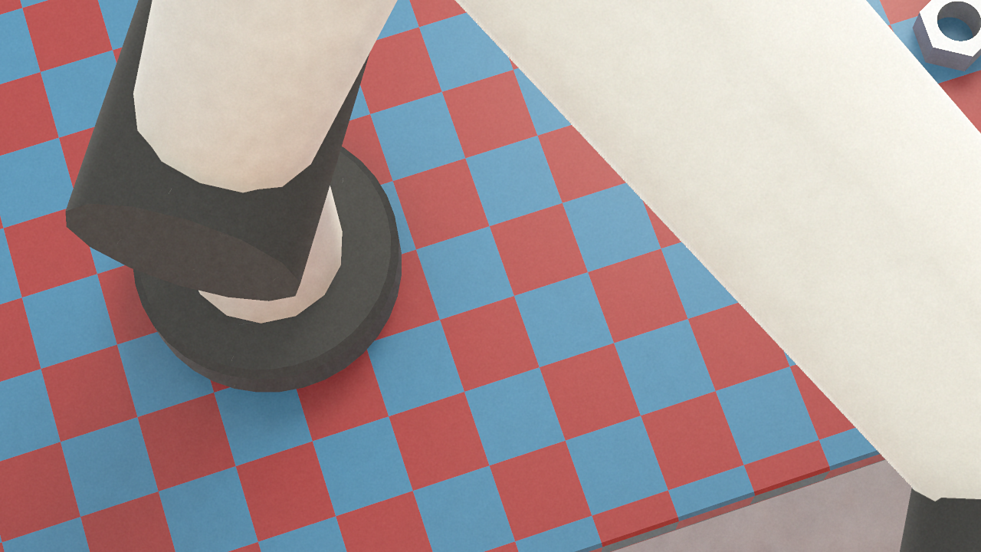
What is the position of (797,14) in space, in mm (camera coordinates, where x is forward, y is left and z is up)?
(486, -79, 68)

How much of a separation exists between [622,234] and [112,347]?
283 mm

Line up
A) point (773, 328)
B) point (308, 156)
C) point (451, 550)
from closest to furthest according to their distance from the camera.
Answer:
1. point (773, 328)
2. point (308, 156)
3. point (451, 550)

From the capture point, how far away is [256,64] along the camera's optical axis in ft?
2.109

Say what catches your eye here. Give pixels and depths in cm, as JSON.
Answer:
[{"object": "nut", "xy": [940, 44], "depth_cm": 103.6}]

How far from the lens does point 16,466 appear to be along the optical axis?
0.989 meters

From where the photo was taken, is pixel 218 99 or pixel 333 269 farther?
pixel 333 269

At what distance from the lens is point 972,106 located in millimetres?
1047

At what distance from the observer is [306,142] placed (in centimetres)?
74.6

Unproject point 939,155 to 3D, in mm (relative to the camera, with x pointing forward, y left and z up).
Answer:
(503, -120, 32)

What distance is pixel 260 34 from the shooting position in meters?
0.617

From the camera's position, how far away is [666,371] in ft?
3.284

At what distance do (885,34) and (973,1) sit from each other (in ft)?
1.850

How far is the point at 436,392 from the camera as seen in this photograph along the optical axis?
39.33 inches

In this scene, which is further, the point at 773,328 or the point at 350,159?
the point at 350,159

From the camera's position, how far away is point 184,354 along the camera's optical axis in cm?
97.4

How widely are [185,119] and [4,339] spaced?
1.101 feet

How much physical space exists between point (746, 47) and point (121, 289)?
60.4cm
